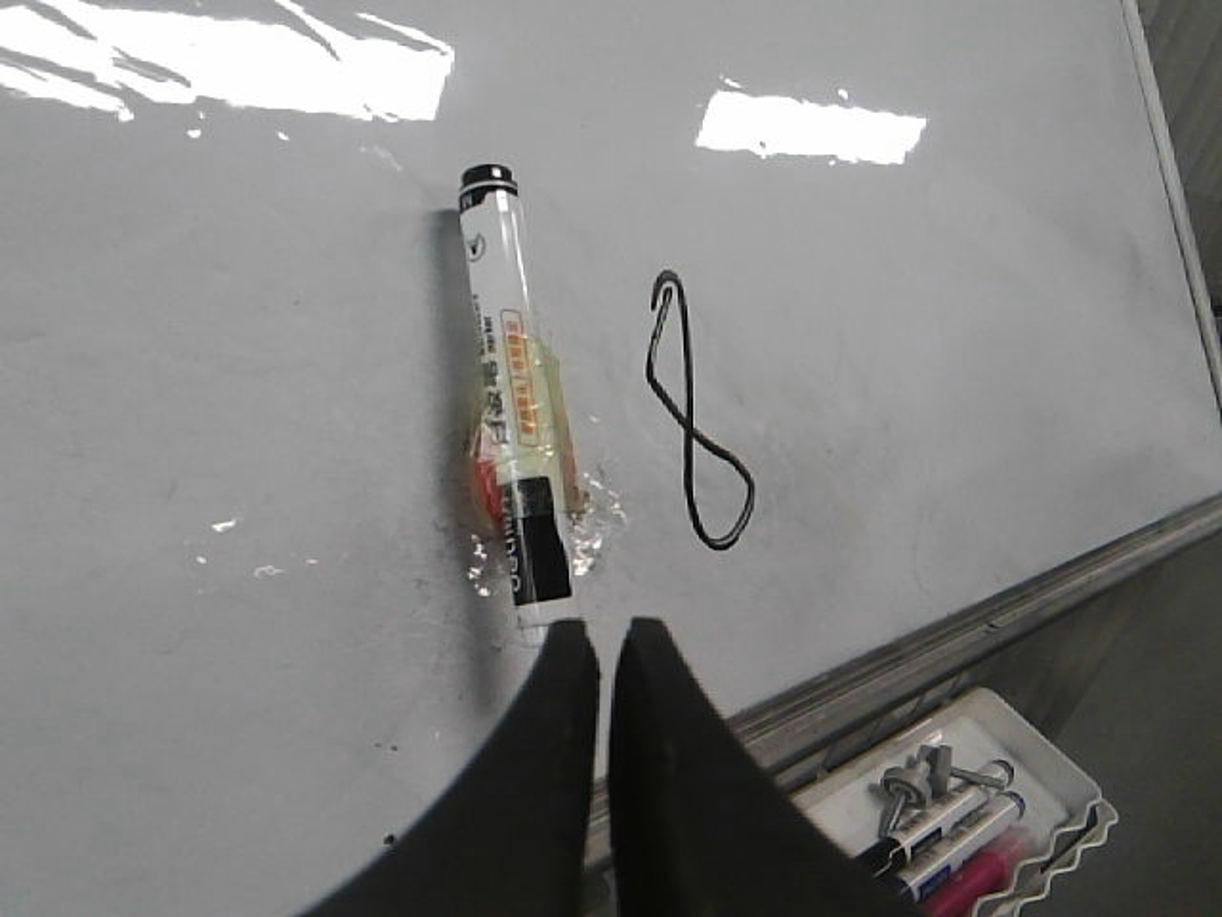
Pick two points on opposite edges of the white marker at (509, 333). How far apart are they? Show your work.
Actual span: about 10.8 cm
Edge pixels: (481, 167), (555, 598)
Apparent span = sqrt((555 - 481)^2 + (598 - 167)^2) = 437 px
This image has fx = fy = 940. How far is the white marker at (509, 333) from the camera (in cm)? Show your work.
Distance = focal length * actual span / apparent span = 940 * 10.8 / 437 = 23.2 cm
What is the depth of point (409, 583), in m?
0.22
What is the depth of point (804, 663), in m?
0.30
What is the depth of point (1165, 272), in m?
0.57
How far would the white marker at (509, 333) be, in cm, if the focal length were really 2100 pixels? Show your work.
Distance = focal length * actual span / apparent span = 2100 * 10.8 / 437 = 51.9 cm
